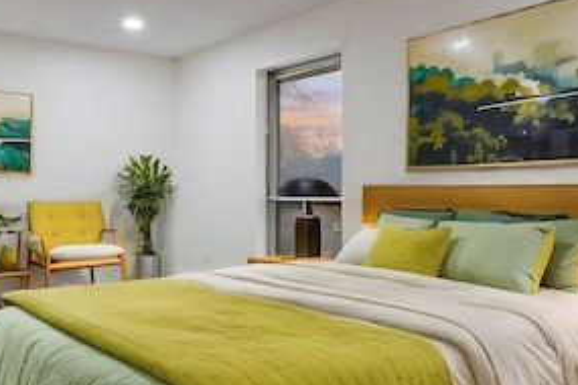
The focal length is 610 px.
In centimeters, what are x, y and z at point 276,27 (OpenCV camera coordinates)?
(-13, -147, 553)

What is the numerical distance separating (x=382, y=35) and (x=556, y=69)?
1.35m

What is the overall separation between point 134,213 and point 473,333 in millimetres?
5045

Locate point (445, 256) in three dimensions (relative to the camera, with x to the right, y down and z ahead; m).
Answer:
(0.80, 0.34, 3.31)

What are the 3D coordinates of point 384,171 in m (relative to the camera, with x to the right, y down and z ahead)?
(0.67, -0.15, 4.53)

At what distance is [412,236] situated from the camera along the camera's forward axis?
3405 mm

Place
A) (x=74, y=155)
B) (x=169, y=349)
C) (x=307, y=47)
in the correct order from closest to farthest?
(x=169, y=349)
(x=307, y=47)
(x=74, y=155)

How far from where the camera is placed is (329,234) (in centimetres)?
518

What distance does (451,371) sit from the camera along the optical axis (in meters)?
2.01

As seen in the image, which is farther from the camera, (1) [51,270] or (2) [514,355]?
(1) [51,270]

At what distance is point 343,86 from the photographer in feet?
16.0

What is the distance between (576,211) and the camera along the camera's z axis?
3466 mm

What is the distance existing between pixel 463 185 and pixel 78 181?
3.98 metres

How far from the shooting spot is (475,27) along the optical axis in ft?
13.1

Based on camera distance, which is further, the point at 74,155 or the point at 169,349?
the point at 74,155

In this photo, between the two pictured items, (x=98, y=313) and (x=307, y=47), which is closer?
(x=98, y=313)

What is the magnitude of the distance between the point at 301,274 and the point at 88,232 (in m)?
3.36

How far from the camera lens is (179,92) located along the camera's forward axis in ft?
22.7

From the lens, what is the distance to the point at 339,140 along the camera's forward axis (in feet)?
16.7

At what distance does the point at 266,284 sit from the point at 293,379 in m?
1.42

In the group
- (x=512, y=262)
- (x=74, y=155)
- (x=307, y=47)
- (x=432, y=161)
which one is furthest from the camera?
(x=74, y=155)

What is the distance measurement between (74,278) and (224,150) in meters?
2.06

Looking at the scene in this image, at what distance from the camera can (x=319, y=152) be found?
532 centimetres
